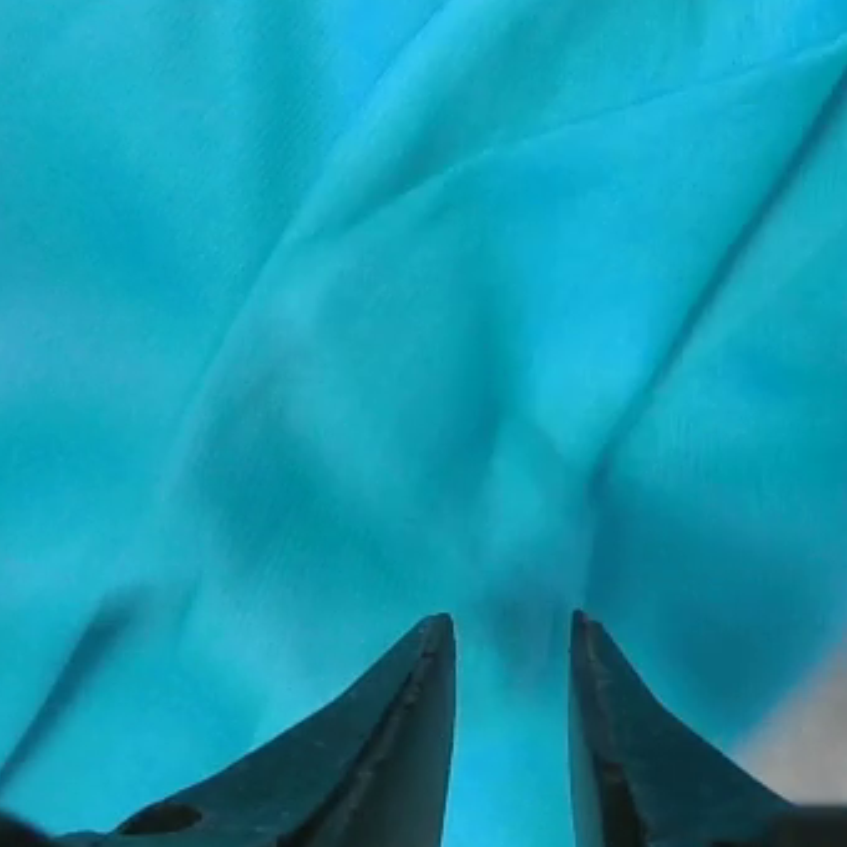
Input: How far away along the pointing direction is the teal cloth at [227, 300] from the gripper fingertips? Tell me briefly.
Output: Around 5.1 cm to go.
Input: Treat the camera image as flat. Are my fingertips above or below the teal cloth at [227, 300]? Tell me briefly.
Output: The fingertips appear below the teal cloth at [227, 300] in the camera image.
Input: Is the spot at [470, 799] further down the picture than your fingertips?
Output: Yes.
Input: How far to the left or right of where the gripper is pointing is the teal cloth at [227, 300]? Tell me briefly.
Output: About 4.8 cm left.
